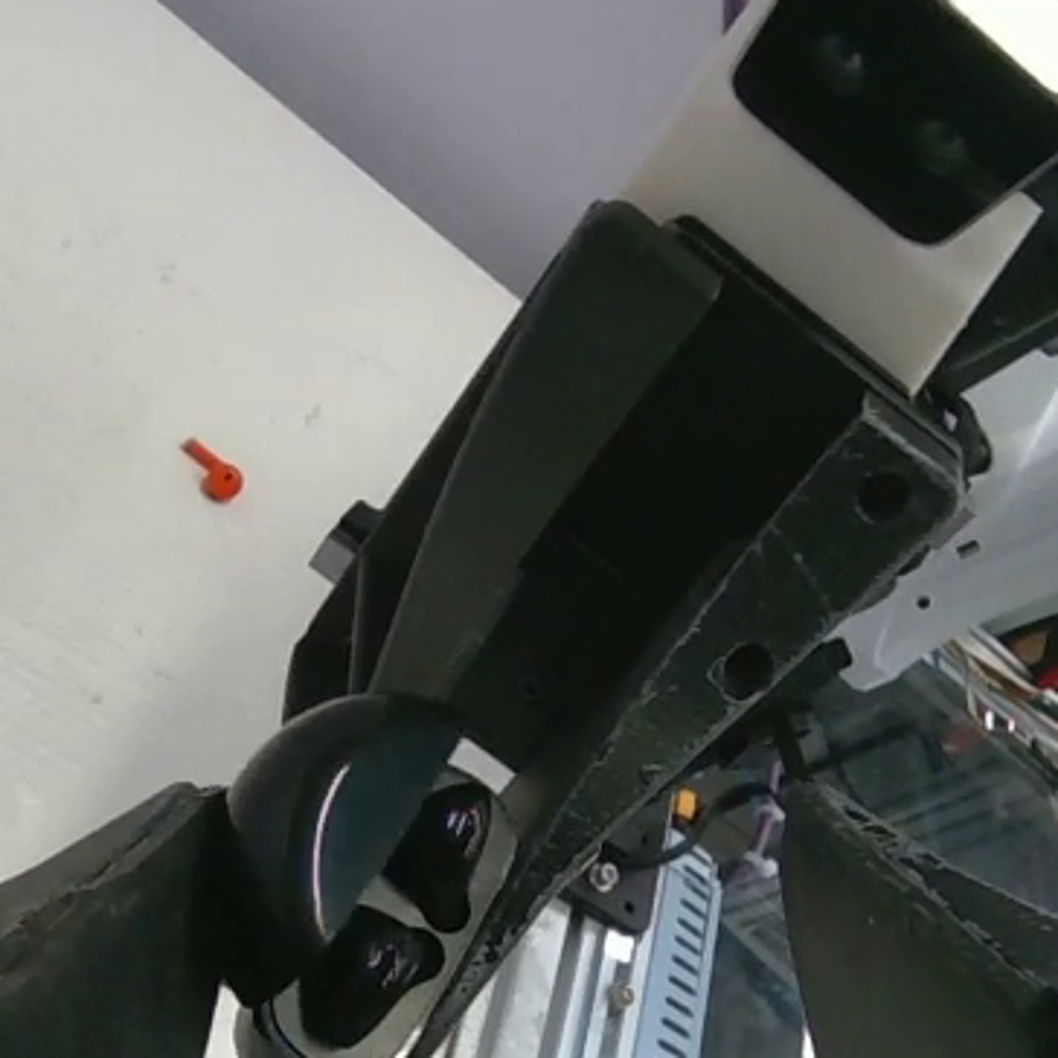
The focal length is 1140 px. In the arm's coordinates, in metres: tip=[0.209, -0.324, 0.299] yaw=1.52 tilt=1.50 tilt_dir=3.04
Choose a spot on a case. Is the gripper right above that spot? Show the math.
Case: pixel (335, 946)
Spot straight below the gripper: (468, 830)
Offset right in the picture ≈ -0.019 m
Offset up in the picture ≈ -0.021 m
Picture right, in the arm's axes = (cos(yaw), sin(yaw)) = (cos(1.52), sin(1.52)) = (0.051, 0.999)
Picture up, in the arm's axes = (-sin(yaw), cos(yaw)) = (-0.999, 0.051)
Move = offset right × picture right + offset up × picture up = -0.019 × (0.051, 0.999) + (-0.021) × (-0.999, 0.051) = (0.020, -0.020) m
Goal = tip + move = (0.209, -0.324) + (0.020, -0.020) = (0.229, -0.344) m
Length of the move = √(0.020² + (-0.020)²) = 0.028 m
Lined up (within 0.02 m)? 0.028 ≥ 0.02, so no
